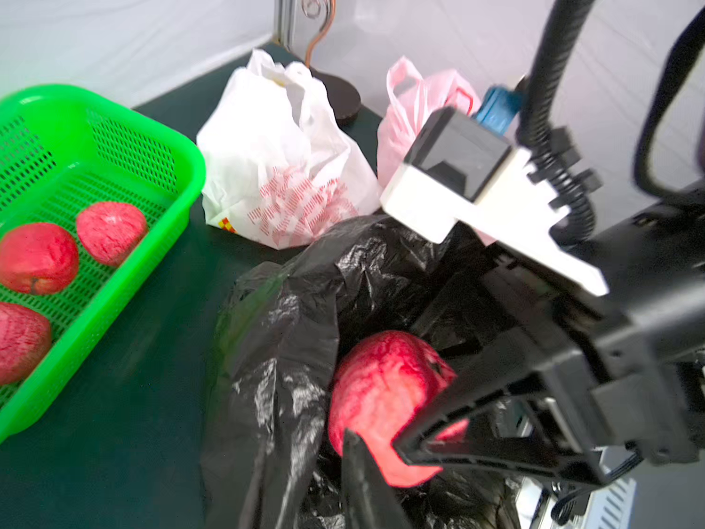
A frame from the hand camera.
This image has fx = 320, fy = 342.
Question: how much to nudge the hand left or right for the white bag at 290,175
Tell me briefly.
Answer: Maybe 1.9 centimetres left.

Question: Compute the distance from the fingertips to the pink bag at 441,91. Tell me briefly.
Answer: Estimated at 44.8 centimetres.

Question: In the direction the gripper is pointing, how far off is the white bag at 290,175? Tell me briefly.
Answer: I'd say 33.2 centimetres.

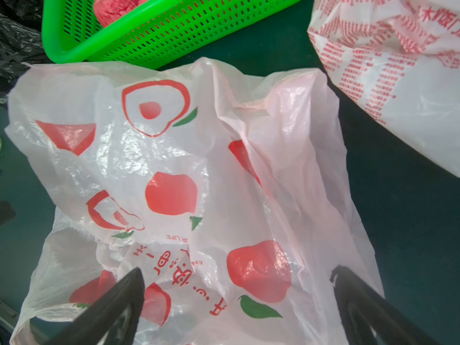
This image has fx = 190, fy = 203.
Question: how much to nudge the hand left or right for the green perforated plastic basket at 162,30
Tell me briefly.
Answer: Maybe 8.6 centimetres left.

Question: In the direction the gripper is pointing, how far off is the green perforated plastic basket? Tell me briefly.
Answer: I'd say 22.5 centimetres.

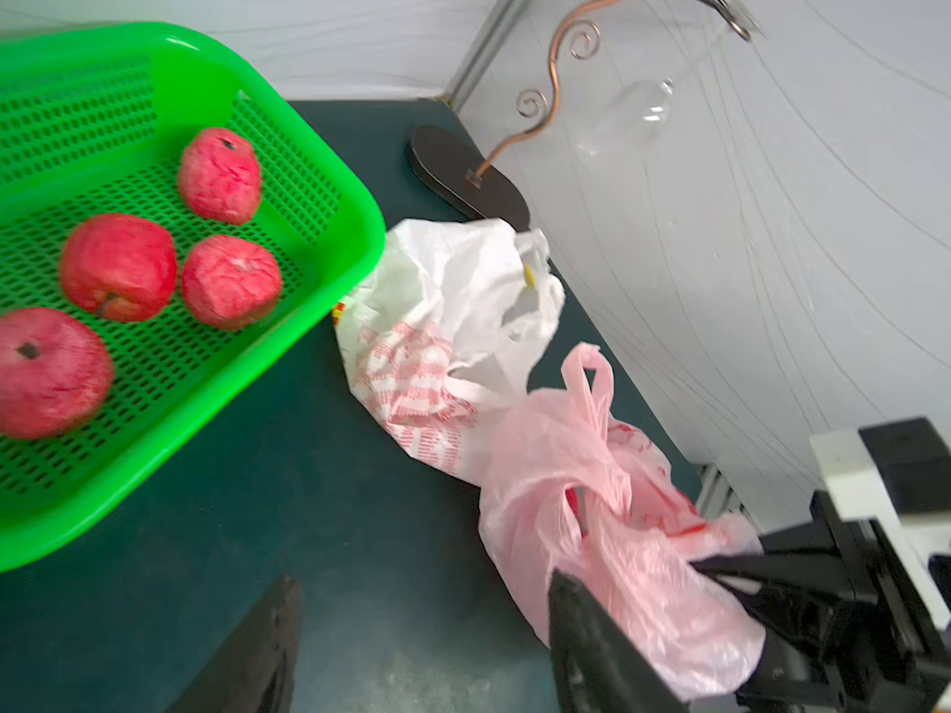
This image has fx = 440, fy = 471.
Question: how much to nudge the hand left or right for the wrinkled red apple at 35,362
Tell me briefly.
Answer: Maybe 22.5 centimetres left.

Question: In the direction the gripper is pointing, how far off is the pink bag at 566,449? Tell me briefly.
Answer: I'd say 20.2 centimetres.

